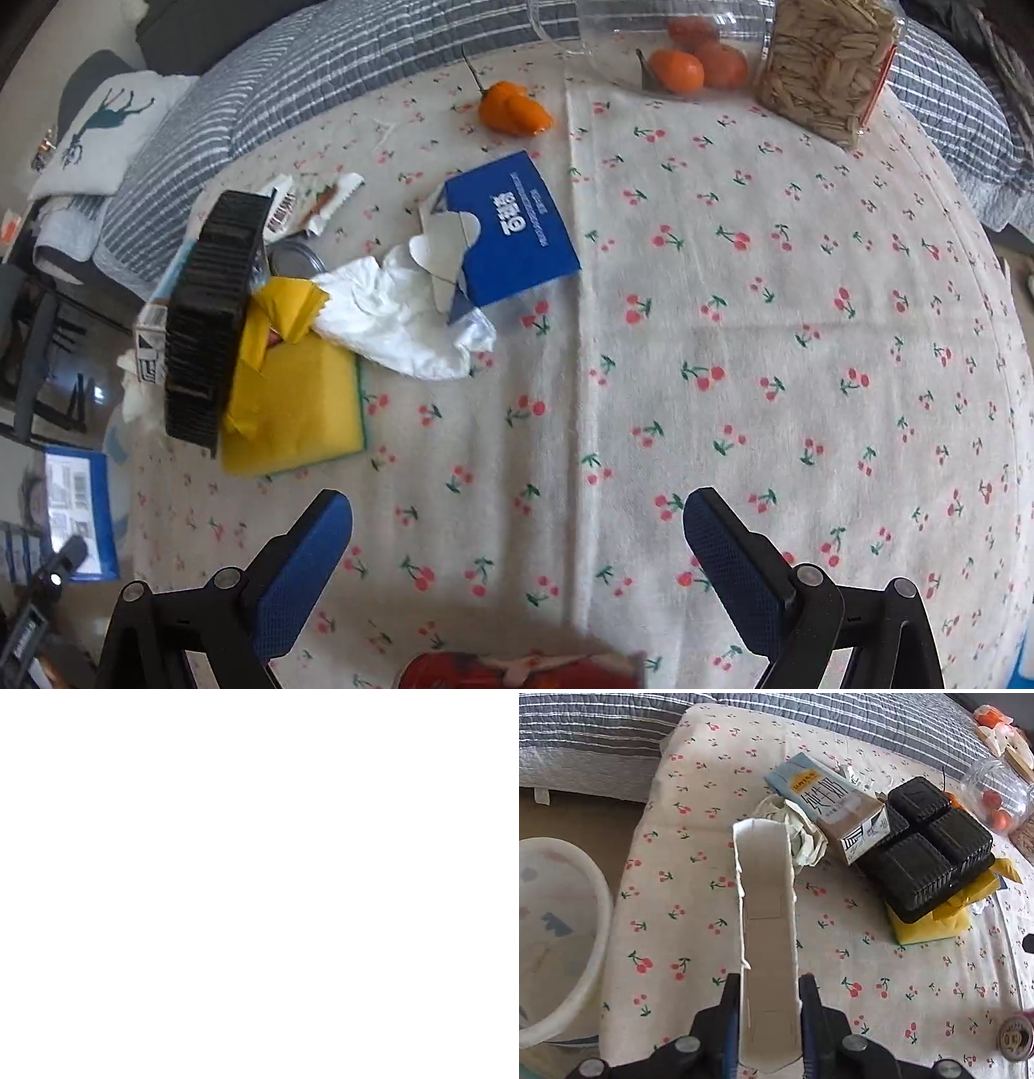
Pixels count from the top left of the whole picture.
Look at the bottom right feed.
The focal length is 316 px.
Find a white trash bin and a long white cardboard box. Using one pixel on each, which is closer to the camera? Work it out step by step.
White trash bin: at (521, 942), depth ≈ 29.3 cm
Long white cardboard box: at (767, 932), depth ≈ 11.9 cm
Compare the depths: 11.9 < 29.3
Closer: long white cardboard box
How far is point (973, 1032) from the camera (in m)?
0.23
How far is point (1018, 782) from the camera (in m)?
0.36
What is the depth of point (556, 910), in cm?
31.4
